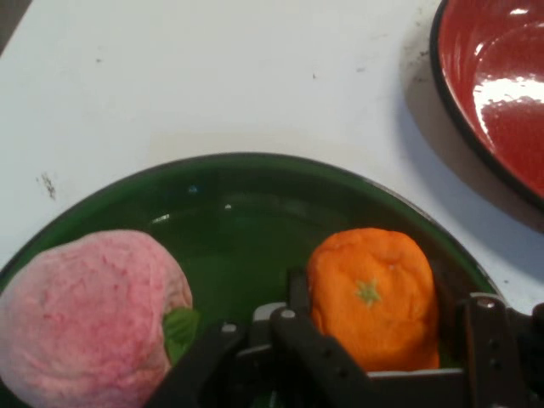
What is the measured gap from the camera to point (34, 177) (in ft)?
0.883

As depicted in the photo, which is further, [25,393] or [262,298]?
[262,298]

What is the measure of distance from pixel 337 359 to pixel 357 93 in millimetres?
230

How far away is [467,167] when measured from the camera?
284 mm

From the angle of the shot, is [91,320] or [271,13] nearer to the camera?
[91,320]

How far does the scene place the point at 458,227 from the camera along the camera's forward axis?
0.865 feet

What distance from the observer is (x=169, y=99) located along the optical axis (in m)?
0.303

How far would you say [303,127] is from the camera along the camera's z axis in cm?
29.5

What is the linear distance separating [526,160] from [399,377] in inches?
8.43

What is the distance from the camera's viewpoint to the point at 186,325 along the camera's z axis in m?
0.208

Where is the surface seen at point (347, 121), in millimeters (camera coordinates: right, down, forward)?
(43, -48, 299)

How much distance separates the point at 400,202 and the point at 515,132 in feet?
0.353

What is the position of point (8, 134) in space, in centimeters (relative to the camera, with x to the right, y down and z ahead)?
(-14.4, -3.8, 28.3)

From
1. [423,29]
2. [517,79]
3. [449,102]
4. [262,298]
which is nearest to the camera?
[262,298]

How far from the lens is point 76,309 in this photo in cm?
17.3

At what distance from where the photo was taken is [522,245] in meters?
0.259

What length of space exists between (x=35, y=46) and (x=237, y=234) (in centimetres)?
18.7

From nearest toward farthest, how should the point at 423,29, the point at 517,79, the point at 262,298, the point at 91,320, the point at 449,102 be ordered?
1. the point at 91,320
2. the point at 262,298
3. the point at 449,102
4. the point at 517,79
5. the point at 423,29

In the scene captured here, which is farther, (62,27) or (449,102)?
(62,27)

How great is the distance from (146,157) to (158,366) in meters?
0.131

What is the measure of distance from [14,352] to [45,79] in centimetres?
18.8

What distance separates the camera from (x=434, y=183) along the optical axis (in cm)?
27.8

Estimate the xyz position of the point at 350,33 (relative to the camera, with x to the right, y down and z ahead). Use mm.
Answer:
(51, -112, 341)
